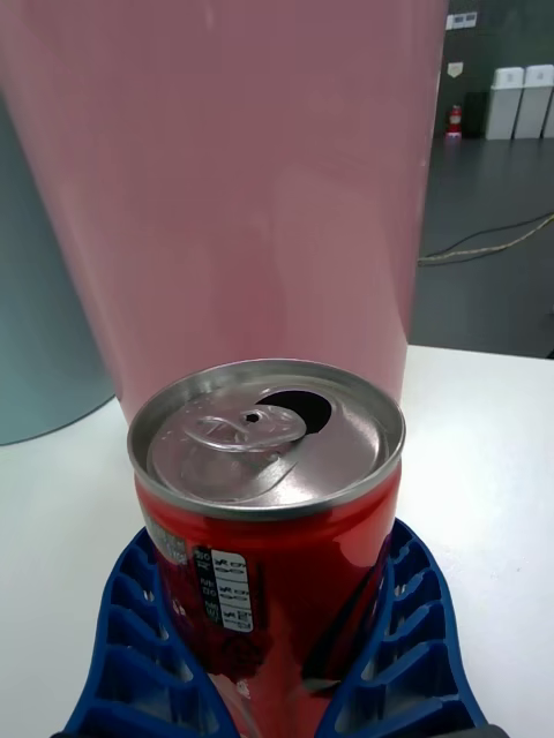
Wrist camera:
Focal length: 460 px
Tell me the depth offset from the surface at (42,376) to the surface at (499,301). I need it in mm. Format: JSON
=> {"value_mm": 1970}
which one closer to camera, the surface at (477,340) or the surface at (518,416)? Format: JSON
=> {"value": "surface at (518,416)"}
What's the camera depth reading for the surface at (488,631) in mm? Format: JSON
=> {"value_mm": 161}
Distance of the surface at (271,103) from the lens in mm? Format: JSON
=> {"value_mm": 112}
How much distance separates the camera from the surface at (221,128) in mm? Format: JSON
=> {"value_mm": 114}
